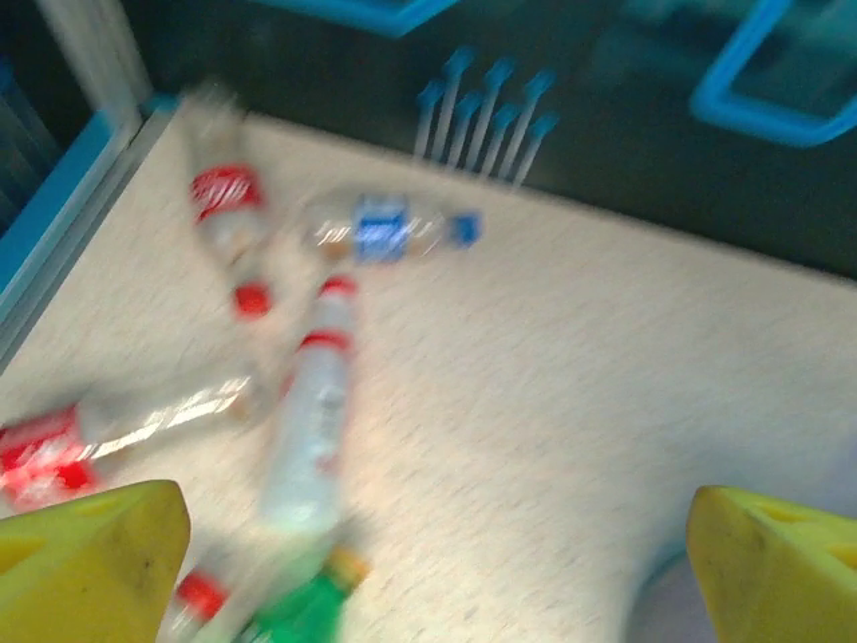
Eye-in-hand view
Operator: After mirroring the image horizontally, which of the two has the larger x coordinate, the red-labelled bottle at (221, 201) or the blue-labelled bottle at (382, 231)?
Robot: the red-labelled bottle
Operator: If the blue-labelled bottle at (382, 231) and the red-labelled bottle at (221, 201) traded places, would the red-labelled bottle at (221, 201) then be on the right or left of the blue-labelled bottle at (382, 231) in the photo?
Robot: right
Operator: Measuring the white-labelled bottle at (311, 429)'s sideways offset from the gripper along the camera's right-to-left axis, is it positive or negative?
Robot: positive
